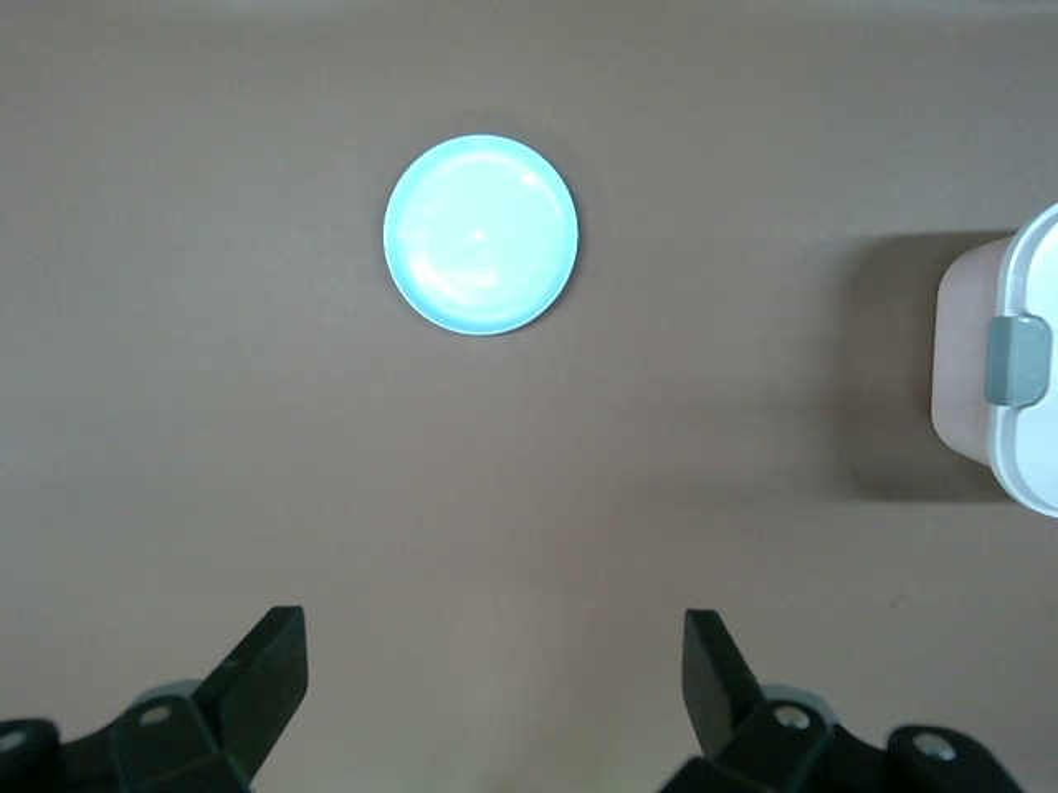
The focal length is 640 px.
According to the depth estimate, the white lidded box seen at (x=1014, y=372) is 456 mm from the camera.
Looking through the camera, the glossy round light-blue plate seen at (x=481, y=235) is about 618 mm away.
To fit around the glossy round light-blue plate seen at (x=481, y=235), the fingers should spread 186 mm.
